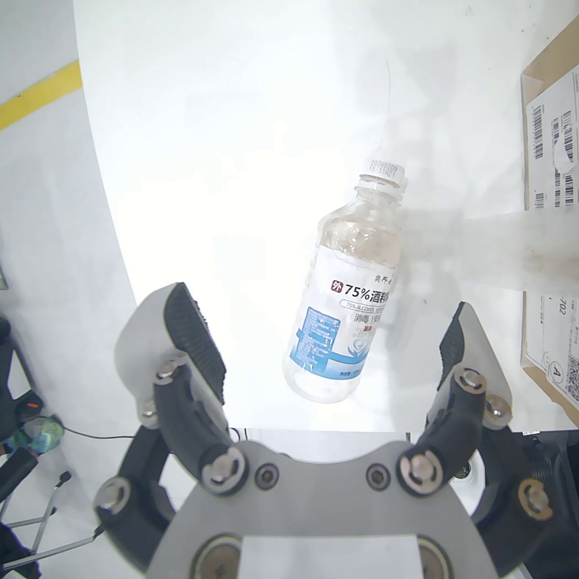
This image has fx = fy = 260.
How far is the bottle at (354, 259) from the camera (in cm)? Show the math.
Real size ≈ 17.3 cm
Opposite edges: (317, 401), (381, 160)
Size in pixels = √((381 − 317)² + (401 − 160)²) = 249 px
Depth = focal length × real size ÷ size in pixels = 260 × 17.3 ÷ 249 = 18.1 cm
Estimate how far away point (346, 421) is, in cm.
27.7
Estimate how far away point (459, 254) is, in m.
0.214
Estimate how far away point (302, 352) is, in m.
0.191
